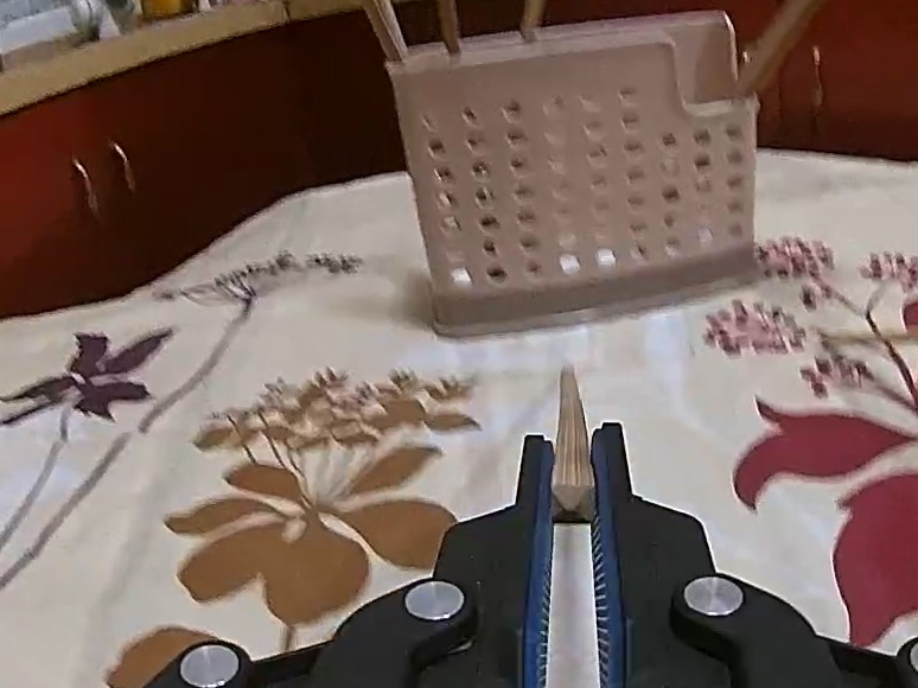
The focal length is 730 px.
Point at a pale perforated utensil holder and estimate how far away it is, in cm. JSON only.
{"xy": [578, 160], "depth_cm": 35.3}
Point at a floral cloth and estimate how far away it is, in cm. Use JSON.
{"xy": [242, 450], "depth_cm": 30.9}
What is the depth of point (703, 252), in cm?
39.2
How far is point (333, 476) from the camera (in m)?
0.29
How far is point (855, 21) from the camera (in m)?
0.71
